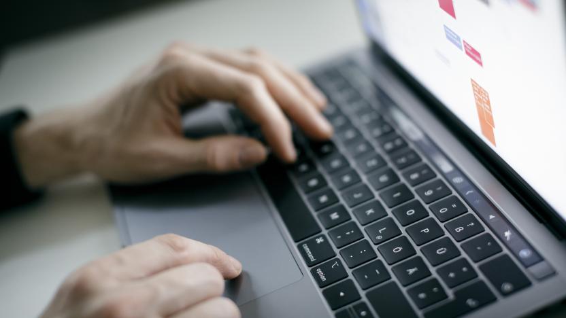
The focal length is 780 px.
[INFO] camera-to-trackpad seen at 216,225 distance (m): 0.393
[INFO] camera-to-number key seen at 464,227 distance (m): 0.354
